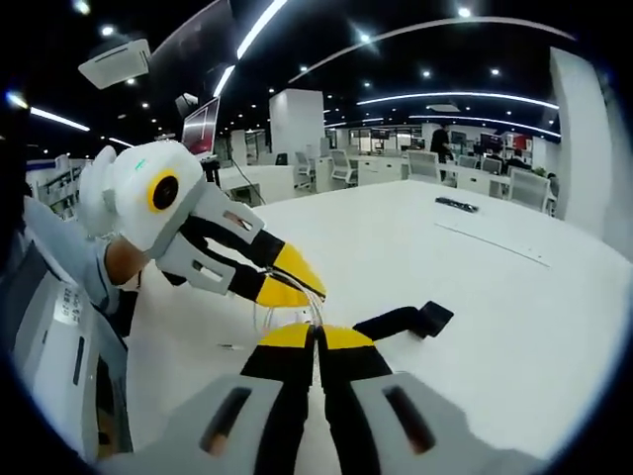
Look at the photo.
The remote @ (457,205) and the spot at (468,292) are 44 cm apart.
The spot at (374,179) and the spot at (202,135) are 252 cm apart.
The spot at (274,120) and the spot at (203,116) are 445 cm apart.
The spot at (452,361) and the spot at (280,175) are 219 cm apart.
Measured from the camera, the closer of the remote @ (457,205) and the spot at (280,175) is the remote @ (457,205).
The camera sees the spot at (203,116) at a depth of 68 cm.
From the lens, the spot at (468,292) is about 21 cm away.
Of the spot at (452,361) and the spot at (374,179), the one nearer the lens is the spot at (452,361).
